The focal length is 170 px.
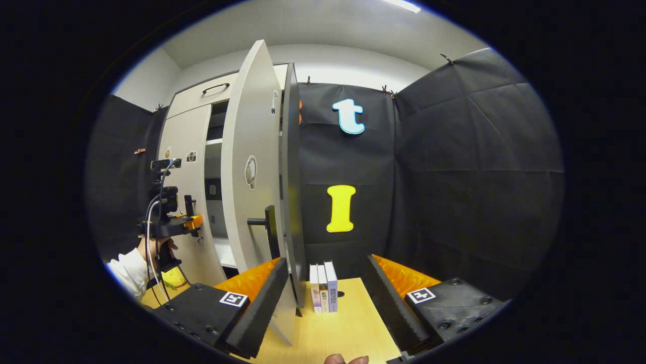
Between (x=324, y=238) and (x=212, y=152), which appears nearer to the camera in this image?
(x=212, y=152)

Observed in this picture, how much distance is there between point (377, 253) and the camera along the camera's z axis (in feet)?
3.125

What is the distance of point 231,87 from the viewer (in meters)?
0.386

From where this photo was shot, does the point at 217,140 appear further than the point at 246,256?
Yes

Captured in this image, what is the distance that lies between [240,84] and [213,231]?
81.9 cm

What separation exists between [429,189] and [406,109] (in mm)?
581

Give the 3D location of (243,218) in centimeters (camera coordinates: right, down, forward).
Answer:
(-9.9, 5.1, 18.1)

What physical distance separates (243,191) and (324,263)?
56.9cm

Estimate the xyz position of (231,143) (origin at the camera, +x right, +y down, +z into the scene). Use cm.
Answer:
(-10.3, -4.9, 15.6)

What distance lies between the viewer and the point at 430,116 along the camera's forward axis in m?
0.645

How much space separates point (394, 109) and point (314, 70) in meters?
0.678

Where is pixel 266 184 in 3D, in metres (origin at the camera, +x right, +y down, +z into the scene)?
(-0.106, 0.005, 0.293)

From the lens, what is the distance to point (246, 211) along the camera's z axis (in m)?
0.194

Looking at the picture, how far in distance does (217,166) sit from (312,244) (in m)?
0.718

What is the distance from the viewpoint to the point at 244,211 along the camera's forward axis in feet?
0.607

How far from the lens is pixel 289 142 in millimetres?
417

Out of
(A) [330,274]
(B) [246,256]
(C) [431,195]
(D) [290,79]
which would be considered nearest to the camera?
(B) [246,256]

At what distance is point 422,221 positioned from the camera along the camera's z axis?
2.284 feet

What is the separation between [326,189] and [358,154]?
0.979 ft

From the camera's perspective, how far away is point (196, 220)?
0.331m

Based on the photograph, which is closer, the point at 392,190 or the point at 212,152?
the point at 212,152

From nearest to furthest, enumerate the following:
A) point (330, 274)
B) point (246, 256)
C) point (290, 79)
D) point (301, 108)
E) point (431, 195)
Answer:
point (246, 256)
point (290, 79)
point (330, 274)
point (431, 195)
point (301, 108)

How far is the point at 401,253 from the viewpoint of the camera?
2.671ft
